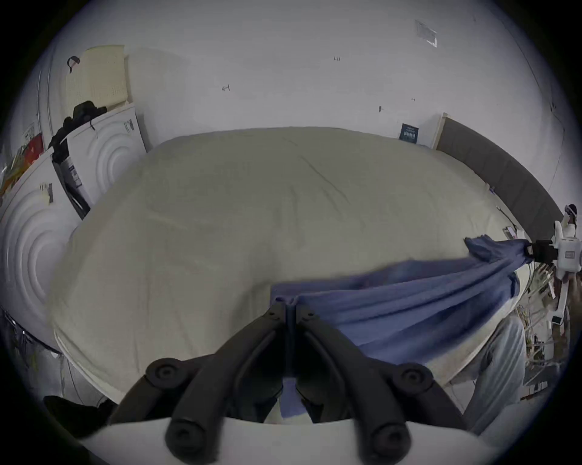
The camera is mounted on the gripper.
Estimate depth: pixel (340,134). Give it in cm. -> approximately 79.0 cm
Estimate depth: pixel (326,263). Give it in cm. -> approximately 24.7 cm
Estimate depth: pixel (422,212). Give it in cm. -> approximately 34.3 cm
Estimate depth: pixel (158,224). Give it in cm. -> approximately 28.6 cm
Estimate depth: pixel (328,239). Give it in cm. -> approximately 27.8 cm
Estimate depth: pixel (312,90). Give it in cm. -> approximately 77.1 cm
